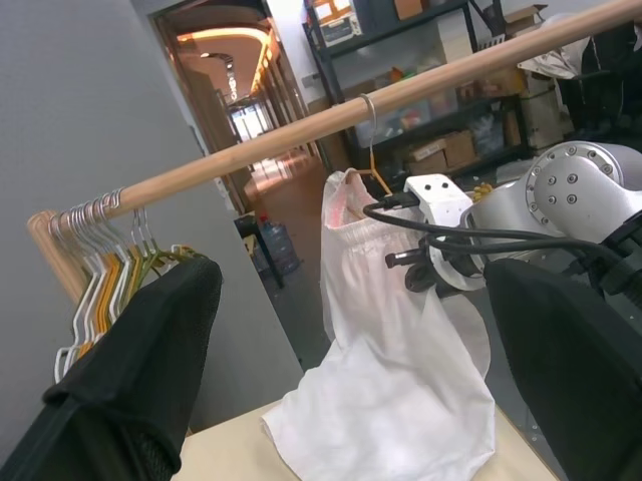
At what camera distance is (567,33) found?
403 millimetres

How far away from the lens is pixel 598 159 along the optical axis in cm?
24.2

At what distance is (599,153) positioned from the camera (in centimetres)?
24.2

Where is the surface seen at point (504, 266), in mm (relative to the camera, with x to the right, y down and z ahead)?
(43, 6, 94)

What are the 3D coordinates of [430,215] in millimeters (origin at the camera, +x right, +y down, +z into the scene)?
(87, -21, 318)

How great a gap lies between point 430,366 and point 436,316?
0.06 m

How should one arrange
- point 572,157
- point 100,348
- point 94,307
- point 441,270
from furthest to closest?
point 94,307 → point 441,270 → point 572,157 → point 100,348

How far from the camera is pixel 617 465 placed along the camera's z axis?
0.217 feet

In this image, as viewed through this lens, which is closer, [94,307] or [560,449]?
[560,449]

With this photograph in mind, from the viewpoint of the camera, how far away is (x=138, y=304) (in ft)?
0.25

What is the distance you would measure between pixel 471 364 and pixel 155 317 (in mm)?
353

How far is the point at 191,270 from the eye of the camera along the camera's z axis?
89 mm

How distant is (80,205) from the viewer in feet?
1.47

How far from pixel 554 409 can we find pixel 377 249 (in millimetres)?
326

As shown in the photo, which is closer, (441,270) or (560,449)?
(560,449)

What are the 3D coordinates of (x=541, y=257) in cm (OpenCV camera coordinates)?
(14.5, 0.9, 26.2)

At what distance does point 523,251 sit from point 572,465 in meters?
0.20

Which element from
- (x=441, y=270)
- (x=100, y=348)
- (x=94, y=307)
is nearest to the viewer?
(x=100, y=348)

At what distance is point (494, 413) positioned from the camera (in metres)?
0.35

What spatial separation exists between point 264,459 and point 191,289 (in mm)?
429

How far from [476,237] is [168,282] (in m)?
0.24

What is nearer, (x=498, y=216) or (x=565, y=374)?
(x=565, y=374)

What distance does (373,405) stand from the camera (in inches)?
16.47
